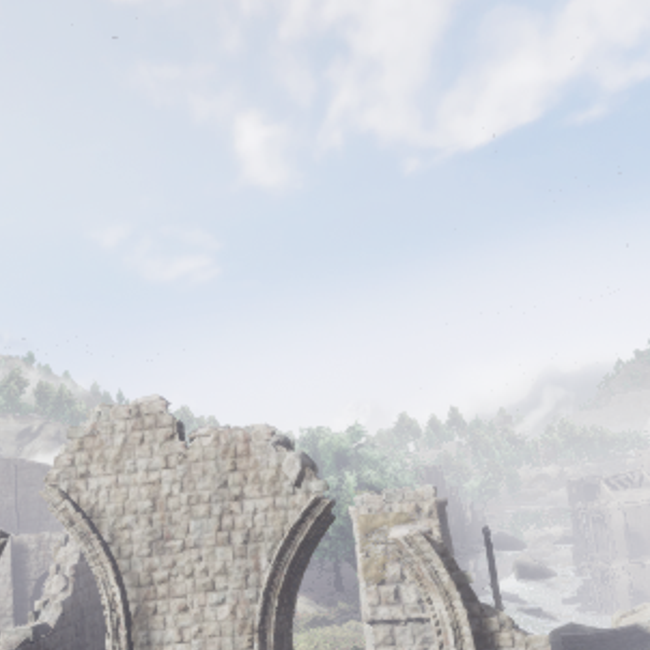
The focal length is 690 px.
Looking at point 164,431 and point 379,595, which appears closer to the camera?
point 164,431

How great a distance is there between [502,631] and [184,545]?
18.5 ft

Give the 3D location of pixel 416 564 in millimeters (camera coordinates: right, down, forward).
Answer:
(1511, 4253, 11908)

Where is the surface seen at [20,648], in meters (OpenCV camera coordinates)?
(-7.41, 7.94, 15.48)

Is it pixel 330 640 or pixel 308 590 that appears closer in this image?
pixel 330 640

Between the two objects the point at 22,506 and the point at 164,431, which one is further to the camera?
the point at 22,506

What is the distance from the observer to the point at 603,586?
6258 cm

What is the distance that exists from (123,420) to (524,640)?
7.97 metres

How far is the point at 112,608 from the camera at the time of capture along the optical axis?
38.8 feet

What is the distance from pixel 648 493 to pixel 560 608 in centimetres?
3622

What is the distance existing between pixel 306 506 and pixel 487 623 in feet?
11.6

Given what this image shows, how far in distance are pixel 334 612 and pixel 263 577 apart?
28.9 meters

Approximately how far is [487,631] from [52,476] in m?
8.26

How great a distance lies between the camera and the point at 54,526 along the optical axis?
53146mm

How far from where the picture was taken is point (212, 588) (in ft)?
39.1

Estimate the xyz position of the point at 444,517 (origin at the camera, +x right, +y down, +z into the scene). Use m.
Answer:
(3.74, 6.46, 22.58)

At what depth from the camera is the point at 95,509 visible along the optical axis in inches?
486

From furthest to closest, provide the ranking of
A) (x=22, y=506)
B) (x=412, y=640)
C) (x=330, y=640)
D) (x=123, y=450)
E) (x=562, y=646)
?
(x=22, y=506) > (x=330, y=640) > (x=562, y=646) > (x=412, y=640) > (x=123, y=450)

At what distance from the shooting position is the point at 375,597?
2160 cm

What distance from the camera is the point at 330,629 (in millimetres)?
32131

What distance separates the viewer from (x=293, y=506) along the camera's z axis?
12.2 metres

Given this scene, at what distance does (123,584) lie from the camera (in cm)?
1199

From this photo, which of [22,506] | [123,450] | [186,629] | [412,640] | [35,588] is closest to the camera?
[186,629]
